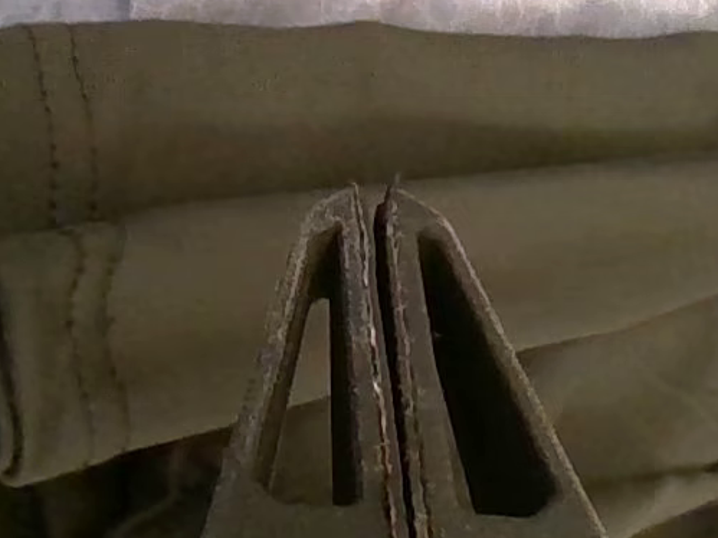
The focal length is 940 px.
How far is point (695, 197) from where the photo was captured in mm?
250

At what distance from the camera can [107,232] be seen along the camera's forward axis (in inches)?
5.92

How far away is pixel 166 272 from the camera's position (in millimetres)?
155

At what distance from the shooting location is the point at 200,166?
0.541ft

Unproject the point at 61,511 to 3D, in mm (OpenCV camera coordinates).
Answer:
(-52, 42, 159)

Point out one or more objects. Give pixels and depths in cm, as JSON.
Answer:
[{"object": "shirt", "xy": [661, 125], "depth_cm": 24.8}]

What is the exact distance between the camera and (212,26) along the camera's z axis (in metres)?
0.163

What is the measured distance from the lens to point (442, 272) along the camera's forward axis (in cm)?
10.7

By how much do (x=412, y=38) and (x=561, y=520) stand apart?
0.130 meters

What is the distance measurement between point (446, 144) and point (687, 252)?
84 mm

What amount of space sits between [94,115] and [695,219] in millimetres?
165

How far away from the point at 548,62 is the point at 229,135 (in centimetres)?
8.7

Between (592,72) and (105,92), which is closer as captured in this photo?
(105,92)

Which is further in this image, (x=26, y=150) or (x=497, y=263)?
(x=497, y=263)

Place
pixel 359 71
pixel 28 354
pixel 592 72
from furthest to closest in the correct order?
pixel 592 72 > pixel 359 71 > pixel 28 354

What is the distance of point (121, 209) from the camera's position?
156 mm

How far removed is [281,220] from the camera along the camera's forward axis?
172 mm

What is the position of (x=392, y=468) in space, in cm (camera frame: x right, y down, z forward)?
(0.3, 1.8, 8.5)
